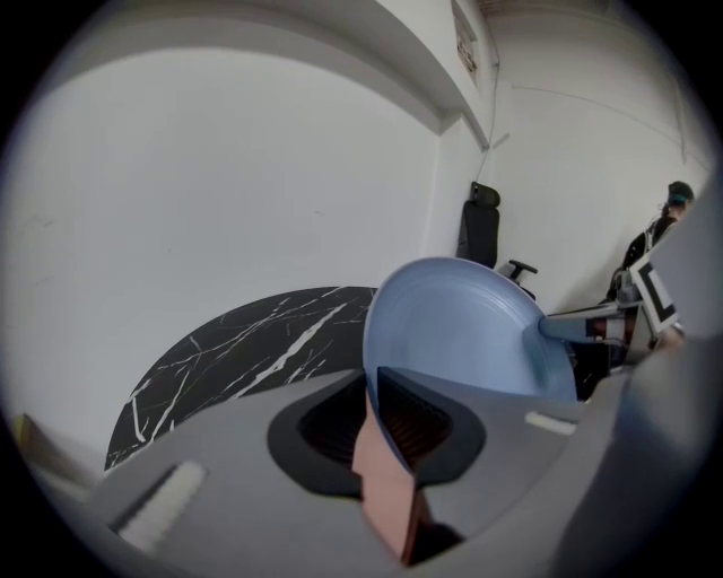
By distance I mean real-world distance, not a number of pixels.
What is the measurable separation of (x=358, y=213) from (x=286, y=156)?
0.888 ft

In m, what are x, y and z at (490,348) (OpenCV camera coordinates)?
(0.147, 0.070, 0.160)

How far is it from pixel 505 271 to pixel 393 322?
5.042 feet

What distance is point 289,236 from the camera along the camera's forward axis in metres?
0.39

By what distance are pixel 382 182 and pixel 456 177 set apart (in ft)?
1.77

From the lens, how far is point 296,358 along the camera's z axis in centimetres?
26.1

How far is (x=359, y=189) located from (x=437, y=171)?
0.56 meters

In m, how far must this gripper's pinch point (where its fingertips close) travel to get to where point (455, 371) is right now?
0.10

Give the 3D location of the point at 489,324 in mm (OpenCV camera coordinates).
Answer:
(153, 45, 172)

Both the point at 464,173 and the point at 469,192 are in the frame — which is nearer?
the point at 464,173

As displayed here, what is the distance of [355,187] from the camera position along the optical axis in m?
0.47

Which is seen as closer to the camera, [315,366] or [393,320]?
[393,320]

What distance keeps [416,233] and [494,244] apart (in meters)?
0.75

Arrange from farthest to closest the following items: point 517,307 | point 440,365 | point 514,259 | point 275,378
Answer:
point 514,259 → point 275,378 → point 517,307 → point 440,365

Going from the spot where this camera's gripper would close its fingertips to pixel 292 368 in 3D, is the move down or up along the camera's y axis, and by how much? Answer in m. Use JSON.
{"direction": "down", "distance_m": 0.077}

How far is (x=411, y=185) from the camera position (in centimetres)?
65.2

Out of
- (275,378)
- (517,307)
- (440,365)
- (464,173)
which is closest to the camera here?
(440,365)

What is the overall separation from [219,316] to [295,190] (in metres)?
0.35

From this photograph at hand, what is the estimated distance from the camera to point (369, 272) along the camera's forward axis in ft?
2.19

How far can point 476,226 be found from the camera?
964 millimetres

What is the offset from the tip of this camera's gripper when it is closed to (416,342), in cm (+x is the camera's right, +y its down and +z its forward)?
(4.3, -0.1, 3.9)

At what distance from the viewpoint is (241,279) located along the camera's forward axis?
341 millimetres

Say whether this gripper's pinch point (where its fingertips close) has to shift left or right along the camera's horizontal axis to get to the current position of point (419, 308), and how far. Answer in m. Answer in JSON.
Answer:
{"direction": "right", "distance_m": 0.049}

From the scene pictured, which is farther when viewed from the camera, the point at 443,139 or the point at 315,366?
the point at 443,139

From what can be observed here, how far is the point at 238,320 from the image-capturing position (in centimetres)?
32.4

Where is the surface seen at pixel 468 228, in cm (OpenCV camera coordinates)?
(67.9, -37.1, 94.9)

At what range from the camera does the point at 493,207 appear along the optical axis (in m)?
0.99
